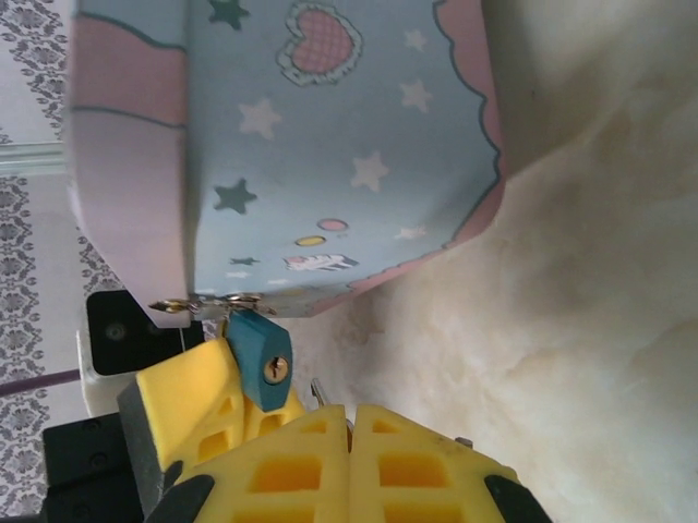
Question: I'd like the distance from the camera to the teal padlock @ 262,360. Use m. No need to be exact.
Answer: Somewhere near 0.12 m.

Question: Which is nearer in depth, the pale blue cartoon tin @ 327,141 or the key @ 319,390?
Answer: That would be the pale blue cartoon tin.

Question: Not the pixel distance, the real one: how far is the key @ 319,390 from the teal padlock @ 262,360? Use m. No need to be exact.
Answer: I'd say 0.21 m.

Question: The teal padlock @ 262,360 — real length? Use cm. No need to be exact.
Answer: Looks like 3 cm.

